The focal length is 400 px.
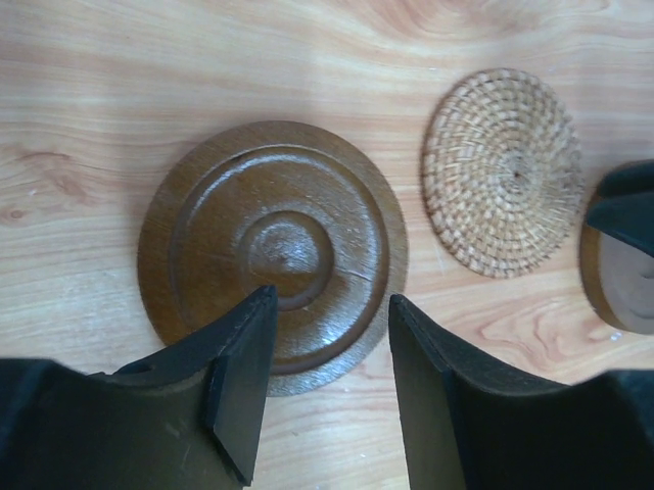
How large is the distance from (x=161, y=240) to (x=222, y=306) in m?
0.033

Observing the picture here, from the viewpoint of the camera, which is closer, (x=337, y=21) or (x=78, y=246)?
(x=78, y=246)

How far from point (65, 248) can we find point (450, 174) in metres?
0.165

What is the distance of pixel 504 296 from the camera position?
0.215 metres

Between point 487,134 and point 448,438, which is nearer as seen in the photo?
point 448,438

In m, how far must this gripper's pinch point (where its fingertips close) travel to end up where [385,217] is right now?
0.047

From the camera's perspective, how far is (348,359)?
171 mm

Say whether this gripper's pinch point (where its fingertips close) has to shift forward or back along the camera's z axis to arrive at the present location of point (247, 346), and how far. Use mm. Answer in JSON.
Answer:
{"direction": "back", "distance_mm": 50}

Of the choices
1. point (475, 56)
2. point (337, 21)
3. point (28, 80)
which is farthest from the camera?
point (475, 56)

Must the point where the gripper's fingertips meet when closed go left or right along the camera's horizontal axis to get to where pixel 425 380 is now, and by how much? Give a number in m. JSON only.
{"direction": "right", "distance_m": 0.021}

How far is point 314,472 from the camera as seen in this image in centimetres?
18.0

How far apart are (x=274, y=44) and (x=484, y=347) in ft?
0.590

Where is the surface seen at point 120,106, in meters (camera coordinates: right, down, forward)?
(-0.077, -0.051, 0.142)

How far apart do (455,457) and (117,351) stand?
130 millimetres

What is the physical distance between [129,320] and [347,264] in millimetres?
88

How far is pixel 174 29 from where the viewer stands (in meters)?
0.147

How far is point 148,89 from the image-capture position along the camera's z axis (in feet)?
0.477

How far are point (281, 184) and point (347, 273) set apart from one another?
4.7 centimetres

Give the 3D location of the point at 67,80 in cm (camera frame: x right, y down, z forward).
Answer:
(-9.2, -5.8, 13.6)

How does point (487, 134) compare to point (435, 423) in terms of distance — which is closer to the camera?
point (435, 423)

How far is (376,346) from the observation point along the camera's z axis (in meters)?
0.189

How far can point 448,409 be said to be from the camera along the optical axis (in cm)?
6.8

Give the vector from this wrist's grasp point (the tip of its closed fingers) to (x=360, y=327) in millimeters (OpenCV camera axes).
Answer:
(12, 16, 24)

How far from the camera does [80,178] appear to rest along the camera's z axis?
0.457 feet

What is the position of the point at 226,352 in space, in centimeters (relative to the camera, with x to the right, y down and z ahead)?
(-2.3, 2.2, 8.5)

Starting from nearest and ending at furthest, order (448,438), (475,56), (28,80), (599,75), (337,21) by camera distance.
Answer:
(448,438), (28,80), (337,21), (475,56), (599,75)

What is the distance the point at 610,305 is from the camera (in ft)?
0.771
